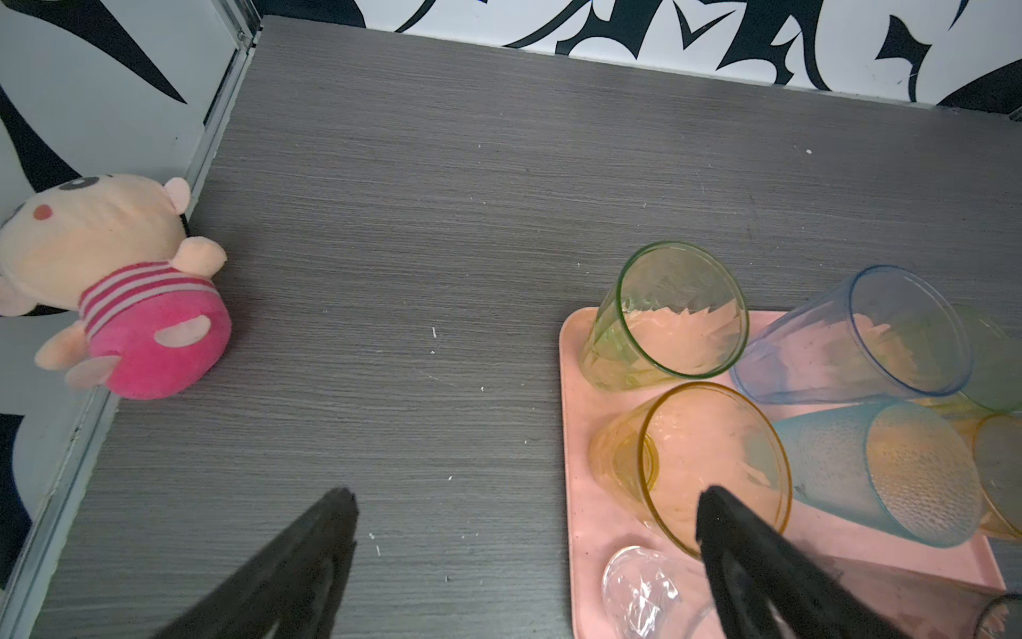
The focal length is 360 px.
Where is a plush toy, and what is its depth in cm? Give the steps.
Pixel: (118, 211)
Endpoints: (115, 175), (115, 392)
Apparent size = 392 − 175 = 217 px
True size ≈ 15.9 cm
Distance = focal length × true size ÷ apparent size = 360 × 15.9 ÷ 217 = 26.4 cm
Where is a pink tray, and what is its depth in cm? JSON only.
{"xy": [604, 529], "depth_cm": 29.4}
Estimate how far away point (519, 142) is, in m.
0.433
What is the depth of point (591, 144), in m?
0.444
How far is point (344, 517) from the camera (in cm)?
9.1
